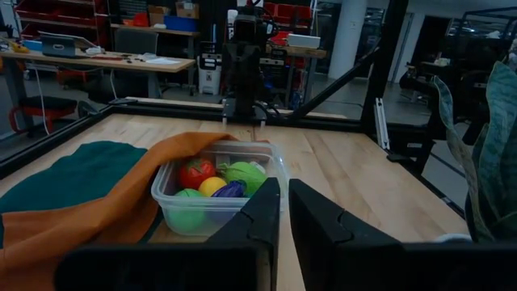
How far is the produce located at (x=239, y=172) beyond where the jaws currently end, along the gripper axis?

25.8 centimetres

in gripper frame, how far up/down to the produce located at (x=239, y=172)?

Down 11.2 centimetres

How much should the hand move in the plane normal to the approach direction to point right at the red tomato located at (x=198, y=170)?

Left 10.2 centimetres, down 10.6 centimetres

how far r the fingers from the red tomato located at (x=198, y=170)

29.2 centimetres

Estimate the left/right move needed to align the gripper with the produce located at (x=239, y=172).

Left 4.2 centimetres

